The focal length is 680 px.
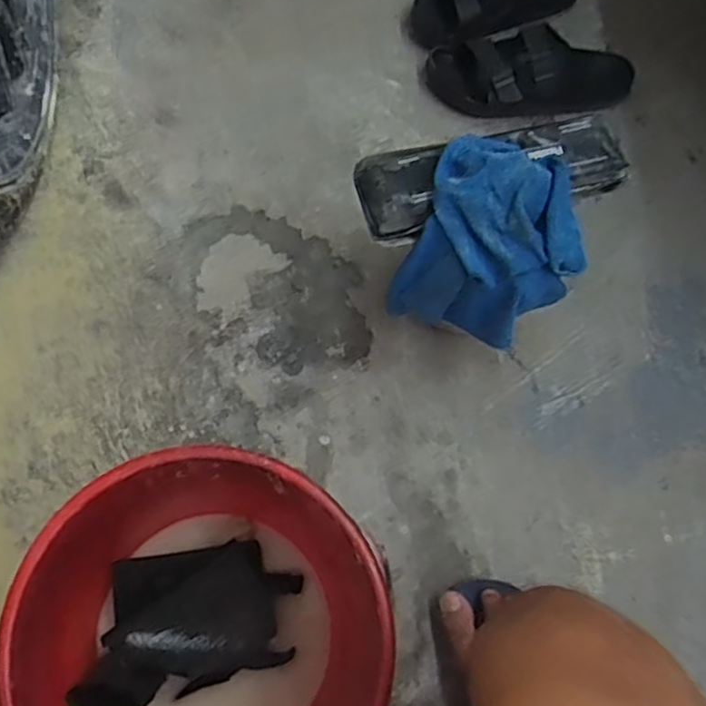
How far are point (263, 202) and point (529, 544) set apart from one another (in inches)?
21.02

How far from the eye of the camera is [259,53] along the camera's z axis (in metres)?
1.052

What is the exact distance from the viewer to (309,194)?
911mm

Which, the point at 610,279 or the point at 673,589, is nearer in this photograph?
the point at 673,589

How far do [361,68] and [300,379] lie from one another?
482 mm

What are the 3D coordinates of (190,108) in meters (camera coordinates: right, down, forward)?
(-0.225, -0.338, 0.923)

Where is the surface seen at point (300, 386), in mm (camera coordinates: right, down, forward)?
(-62, 39, 805)

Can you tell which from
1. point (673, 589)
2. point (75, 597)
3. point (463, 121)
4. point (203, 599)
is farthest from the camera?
point (463, 121)

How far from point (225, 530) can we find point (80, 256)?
0.405 m

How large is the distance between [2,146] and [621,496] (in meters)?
0.812

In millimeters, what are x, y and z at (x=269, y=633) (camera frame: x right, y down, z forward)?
(-77, 256, 620)

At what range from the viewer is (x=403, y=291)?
0.739 metres

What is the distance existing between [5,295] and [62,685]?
19.12 inches

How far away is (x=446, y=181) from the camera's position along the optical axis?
2.157ft

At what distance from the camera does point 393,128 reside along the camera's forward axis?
95.8 cm

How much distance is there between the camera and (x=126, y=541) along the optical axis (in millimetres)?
659

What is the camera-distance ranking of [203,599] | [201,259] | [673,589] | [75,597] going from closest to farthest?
1. [75,597]
2. [203,599]
3. [673,589]
4. [201,259]

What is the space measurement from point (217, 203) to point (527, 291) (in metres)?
0.433

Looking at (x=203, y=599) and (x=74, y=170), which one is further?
(x=74, y=170)

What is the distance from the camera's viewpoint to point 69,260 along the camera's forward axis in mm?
836

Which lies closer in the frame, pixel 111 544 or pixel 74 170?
pixel 111 544

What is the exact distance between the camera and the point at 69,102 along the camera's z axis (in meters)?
0.919

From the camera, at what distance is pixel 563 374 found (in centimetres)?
85.9
